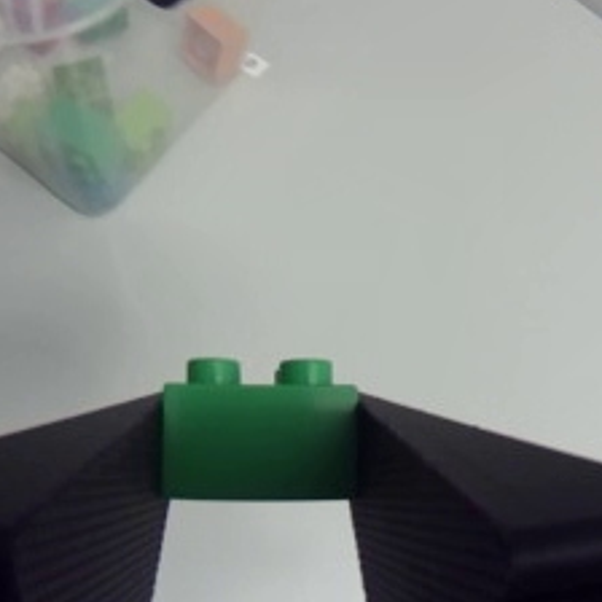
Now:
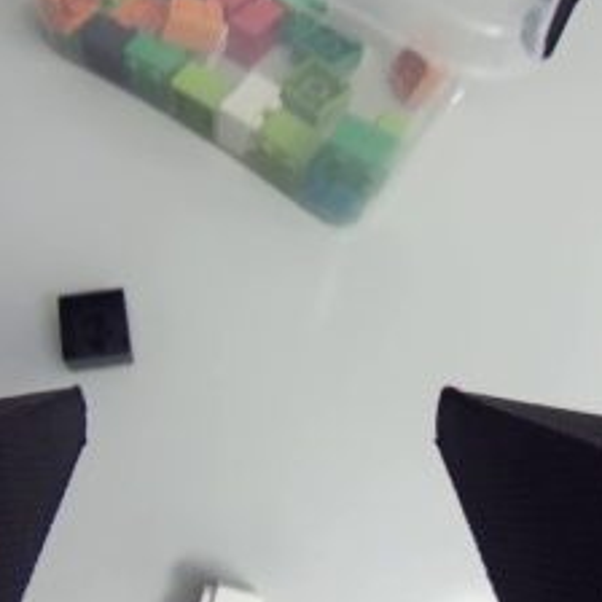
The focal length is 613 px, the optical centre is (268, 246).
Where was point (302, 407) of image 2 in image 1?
[34, 404]
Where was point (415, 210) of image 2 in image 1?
[183, 194]
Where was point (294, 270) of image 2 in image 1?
[41, 261]
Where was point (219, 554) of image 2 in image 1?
out of view
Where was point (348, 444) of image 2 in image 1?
hidden
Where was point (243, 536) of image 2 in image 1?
out of view
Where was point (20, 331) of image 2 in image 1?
out of view
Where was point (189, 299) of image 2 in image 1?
out of view
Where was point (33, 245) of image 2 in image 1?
out of view
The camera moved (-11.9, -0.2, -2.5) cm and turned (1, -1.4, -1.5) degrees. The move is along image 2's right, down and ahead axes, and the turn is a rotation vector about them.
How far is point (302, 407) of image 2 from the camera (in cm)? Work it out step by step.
In image 1: (34, 404)
Lens distortion: too large to triangulate
Estimated depth: about 28.5 cm
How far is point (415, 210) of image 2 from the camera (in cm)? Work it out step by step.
In image 1: (183, 194)
Lens distortion: small
Without the rotation = (183, 194) rotated by (-1, 1.4, 1.5) degrees = (200, 203)
Parallax in x = 200 - 415 = -215 px
Pixels from centre = 200 - 268 = -68 px
Depth = (focal length * move right - pixels from centre * move ahead) / parallax = (613 * (-11.9) - (-68) * (-2.5)) / (-215) = (-7294.7 - 170) / (-215) = -7464.7 / (-215) = 34.7 cm
